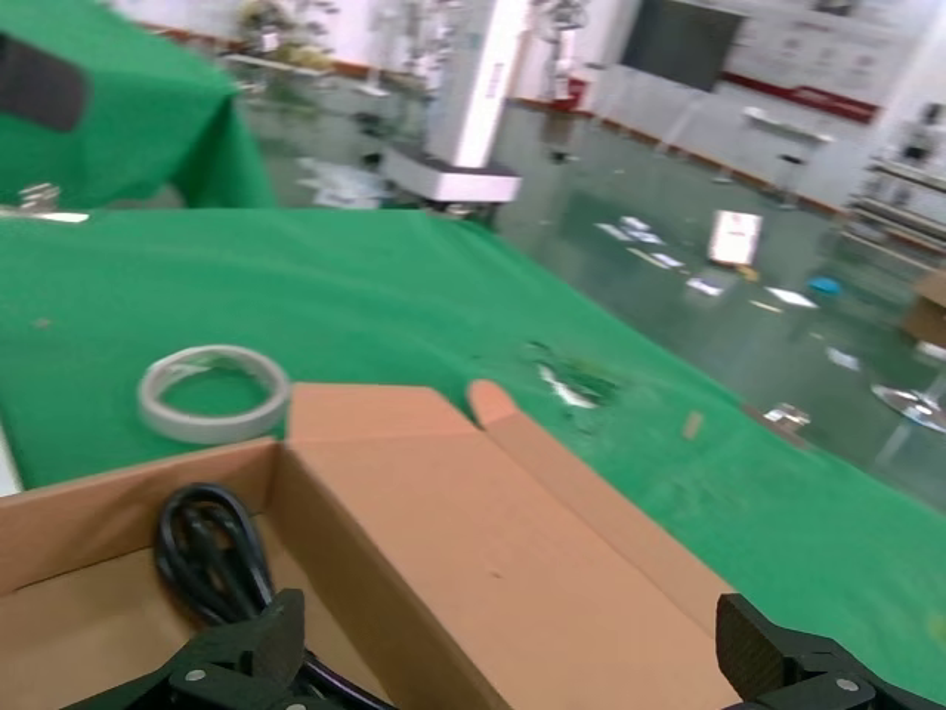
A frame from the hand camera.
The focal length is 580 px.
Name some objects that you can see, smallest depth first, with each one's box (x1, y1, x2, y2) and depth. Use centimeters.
black cable: [154, 484, 395, 710]; 27.0 cm
open cardboard box: [0, 382, 736, 710]; 28.5 cm
white tape roll: [137, 345, 290, 445]; 35.3 cm
white robot pedestal: [383, 0, 531, 204]; 307.1 cm
white paper sheet: [826, 348, 860, 371]; 309.6 cm
white paper sheet: [767, 287, 819, 309]; 367.2 cm
blue round object: [809, 277, 843, 294]; 405.2 cm
metal rack: [840, 158, 946, 269]; 508.2 cm
black monitor screen: [621, 0, 743, 92]; 587.3 cm

